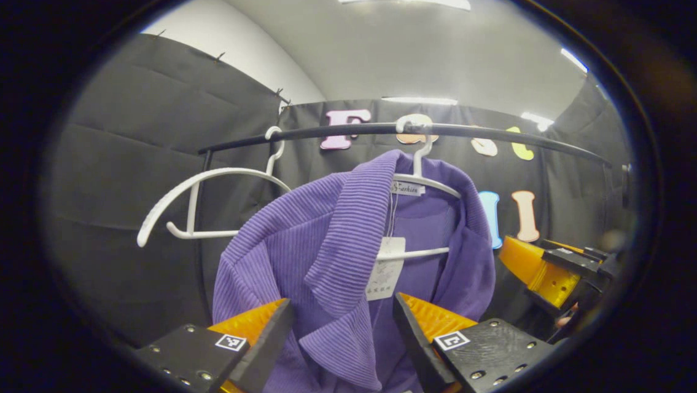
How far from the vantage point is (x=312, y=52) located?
5.200 ft

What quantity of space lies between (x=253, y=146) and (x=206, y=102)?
1.375ft

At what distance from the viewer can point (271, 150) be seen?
1.083 metres

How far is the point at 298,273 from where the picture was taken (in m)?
0.149

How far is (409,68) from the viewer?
1.776 metres

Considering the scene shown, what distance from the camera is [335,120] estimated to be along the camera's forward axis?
3.578 ft

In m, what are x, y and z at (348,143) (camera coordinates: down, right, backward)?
(-0.327, 0.002, -1.037)

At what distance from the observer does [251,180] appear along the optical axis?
0.980 m

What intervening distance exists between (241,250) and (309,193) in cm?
7.9

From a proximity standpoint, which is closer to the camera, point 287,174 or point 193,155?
point 193,155

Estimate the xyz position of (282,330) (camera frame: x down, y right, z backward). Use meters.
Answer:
(0.100, -0.042, -0.095)

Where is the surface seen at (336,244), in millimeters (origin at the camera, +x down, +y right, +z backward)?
(39, -9, -137)

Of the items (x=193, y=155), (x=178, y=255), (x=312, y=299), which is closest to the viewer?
(x=312, y=299)

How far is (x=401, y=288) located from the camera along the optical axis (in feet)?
0.730

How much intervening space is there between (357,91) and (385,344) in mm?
2961

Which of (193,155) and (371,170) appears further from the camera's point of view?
(193,155)

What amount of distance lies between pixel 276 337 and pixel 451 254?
0.237 meters

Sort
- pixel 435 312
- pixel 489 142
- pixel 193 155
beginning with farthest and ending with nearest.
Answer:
pixel 489 142 → pixel 193 155 → pixel 435 312

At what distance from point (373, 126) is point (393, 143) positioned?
0.829m

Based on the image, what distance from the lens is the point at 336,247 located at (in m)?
0.136

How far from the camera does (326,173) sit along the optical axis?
1.027 meters

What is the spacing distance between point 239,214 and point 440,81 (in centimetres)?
267.7

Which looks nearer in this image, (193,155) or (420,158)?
(420,158)
